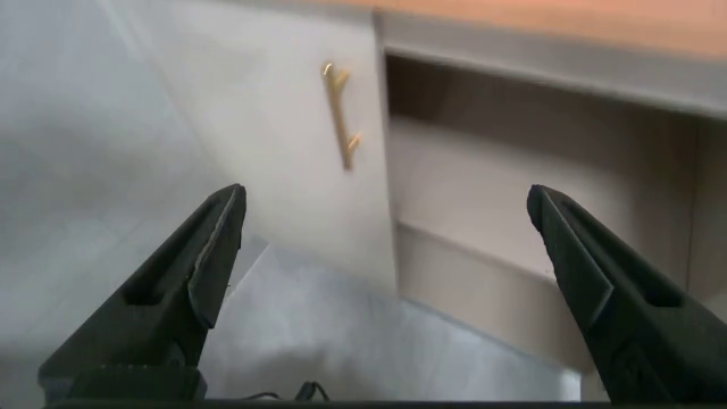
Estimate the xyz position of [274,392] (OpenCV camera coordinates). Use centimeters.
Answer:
(-19.8, 43.2, 85.0)

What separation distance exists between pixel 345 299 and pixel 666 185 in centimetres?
71.0

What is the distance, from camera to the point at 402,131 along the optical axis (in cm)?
66.3

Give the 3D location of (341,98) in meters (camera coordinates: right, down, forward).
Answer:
(-0.022, -0.116, 0.410)

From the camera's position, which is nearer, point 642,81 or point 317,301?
point 642,81

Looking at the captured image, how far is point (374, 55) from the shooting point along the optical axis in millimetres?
344

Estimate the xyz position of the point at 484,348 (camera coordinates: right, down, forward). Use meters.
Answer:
(0.288, 0.337, 0.866)

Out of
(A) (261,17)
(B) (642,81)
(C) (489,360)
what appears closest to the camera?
(B) (642,81)

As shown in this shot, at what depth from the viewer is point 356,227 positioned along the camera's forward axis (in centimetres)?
68.3

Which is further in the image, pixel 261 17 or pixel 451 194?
pixel 451 194

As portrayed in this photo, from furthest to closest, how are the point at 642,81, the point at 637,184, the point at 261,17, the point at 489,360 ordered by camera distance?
1. the point at 489,360
2. the point at 637,184
3. the point at 261,17
4. the point at 642,81

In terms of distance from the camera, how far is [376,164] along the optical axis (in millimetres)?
485

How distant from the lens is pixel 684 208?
52.8 centimetres

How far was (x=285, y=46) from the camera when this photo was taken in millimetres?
391

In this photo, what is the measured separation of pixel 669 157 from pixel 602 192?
0.13 m

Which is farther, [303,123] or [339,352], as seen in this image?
[339,352]

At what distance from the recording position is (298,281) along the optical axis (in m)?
1.02

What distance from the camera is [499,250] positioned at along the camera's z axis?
0.53 meters

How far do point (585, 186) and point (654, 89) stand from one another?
0.34m

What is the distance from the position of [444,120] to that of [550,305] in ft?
1.51

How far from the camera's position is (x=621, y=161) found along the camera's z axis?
590 mm

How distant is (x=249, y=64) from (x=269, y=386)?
2.388 feet

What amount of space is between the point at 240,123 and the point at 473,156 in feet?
1.24
